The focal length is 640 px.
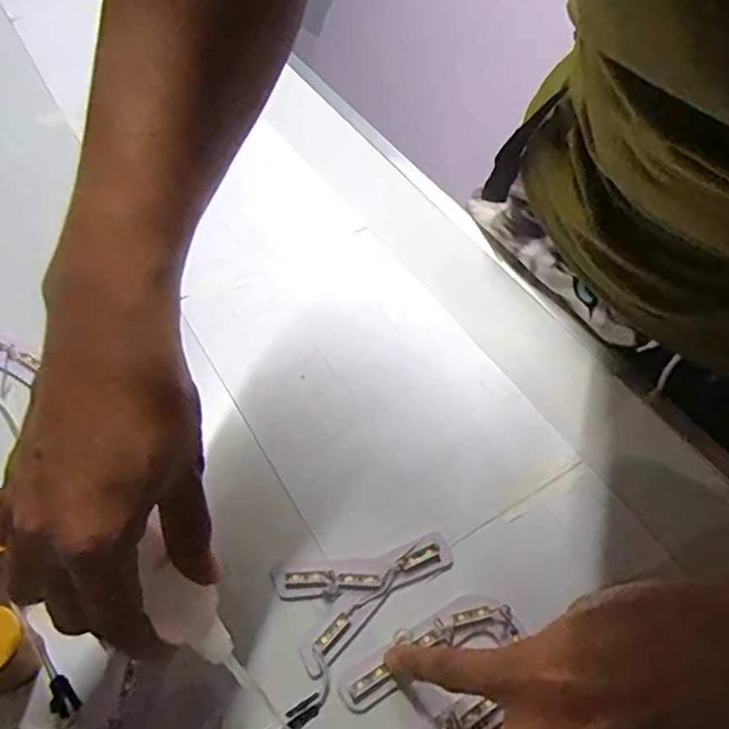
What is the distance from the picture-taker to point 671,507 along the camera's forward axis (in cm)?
45.1

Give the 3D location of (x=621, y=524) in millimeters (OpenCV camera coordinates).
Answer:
(171, 106, 438)

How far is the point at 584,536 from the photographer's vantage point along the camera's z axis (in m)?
0.430

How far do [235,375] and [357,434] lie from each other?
101 mm

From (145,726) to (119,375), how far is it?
0.682 ft

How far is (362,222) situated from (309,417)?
0.697 feet

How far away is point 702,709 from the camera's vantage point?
28.7 centimetres

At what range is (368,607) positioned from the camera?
1.280 ft

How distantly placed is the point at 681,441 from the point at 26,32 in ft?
3.144

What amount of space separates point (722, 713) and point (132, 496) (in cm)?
26.3

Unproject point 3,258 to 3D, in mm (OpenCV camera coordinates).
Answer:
(-514, -151, 882)

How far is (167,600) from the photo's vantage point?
29.8 centimetres

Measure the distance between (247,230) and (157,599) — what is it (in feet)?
1.107

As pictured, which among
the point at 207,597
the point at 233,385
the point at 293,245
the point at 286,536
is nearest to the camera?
the point at 207,597

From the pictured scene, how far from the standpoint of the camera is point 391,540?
417 mm

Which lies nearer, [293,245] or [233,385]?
[233,385]

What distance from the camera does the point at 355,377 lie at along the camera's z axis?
19.61 inches

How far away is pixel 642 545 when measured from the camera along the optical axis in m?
0.431

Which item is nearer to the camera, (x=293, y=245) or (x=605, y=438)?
(x=605, y=438)

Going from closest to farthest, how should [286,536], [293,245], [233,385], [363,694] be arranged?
[363,694]
[286,536]
[233,385]
[293,245]

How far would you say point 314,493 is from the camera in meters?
0.433

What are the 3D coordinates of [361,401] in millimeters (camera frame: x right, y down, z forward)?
(-3, 28, 483)

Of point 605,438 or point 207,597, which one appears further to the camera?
point 605,438
